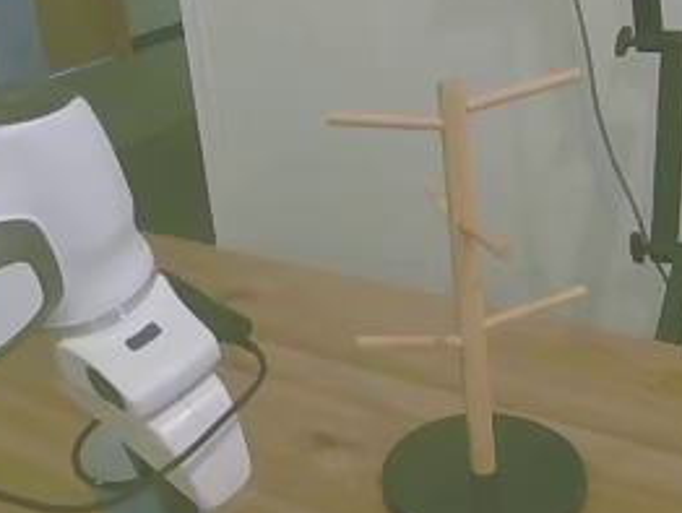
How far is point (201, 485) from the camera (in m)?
0.58
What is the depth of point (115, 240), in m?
0.59
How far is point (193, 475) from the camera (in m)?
0.58
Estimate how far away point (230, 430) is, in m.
0.59
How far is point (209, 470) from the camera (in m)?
0.59
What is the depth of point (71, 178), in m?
0.56
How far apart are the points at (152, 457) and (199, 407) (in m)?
0.08
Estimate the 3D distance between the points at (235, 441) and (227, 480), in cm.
2.3
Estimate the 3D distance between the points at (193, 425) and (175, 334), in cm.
5.2
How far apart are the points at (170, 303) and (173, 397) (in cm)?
6.0
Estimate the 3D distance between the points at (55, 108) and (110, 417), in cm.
23.1
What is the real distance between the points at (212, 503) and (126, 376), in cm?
9.3
